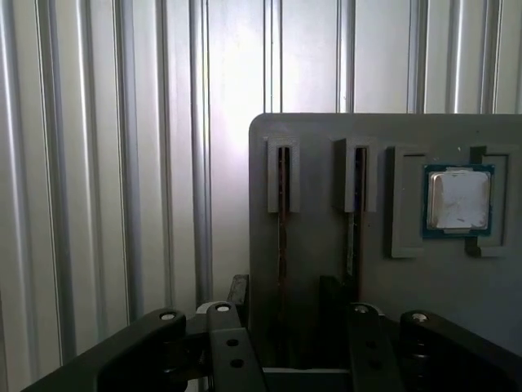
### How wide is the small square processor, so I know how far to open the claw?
I'd estimate 0.03 meters.

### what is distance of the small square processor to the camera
0.16 meters, roughly.

